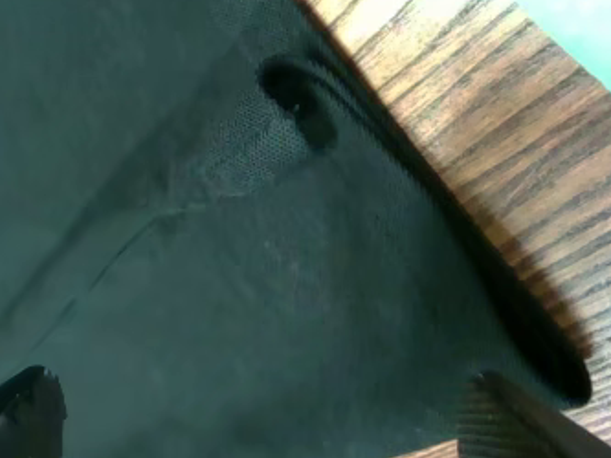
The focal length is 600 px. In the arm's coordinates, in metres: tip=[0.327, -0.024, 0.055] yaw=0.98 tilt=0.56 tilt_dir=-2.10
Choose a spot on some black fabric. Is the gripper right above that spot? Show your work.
Black fabric: at (77, 191)
Going straight down, the gripper lands at: (403, 227)
Error right in the picture ~ -0.120 m
Error up in the picture ~ -0.025 m, ignoring height (the point only appears above the landing spot because of the viewpoint)
Picture right, in the arm's axes = (cos(yaw), sin(yaw)) = (cos(0.98), sin(0.98)) = (0.557, 0.830)
Picture up, in the arm's axes = (-sin(yaw), cos(yaw)) = (-0.830, 0.557)
Move = error right * picture right + error up * picture up = -0.120 * (0.557, 0.830) + (-0.025) * (-0.830, 0.557) = (-0.046, -0.114) m
Goal = tip + move = (0.327, -0.024) + (-0.046, -0.114) = (0.281, -0.138) m
Distance to move = sqrt((-0.046)**2 + (-0.114)**2) = 0.123 m
Lined up (within 0.02 m)? 0.123 >= 0.02, so no
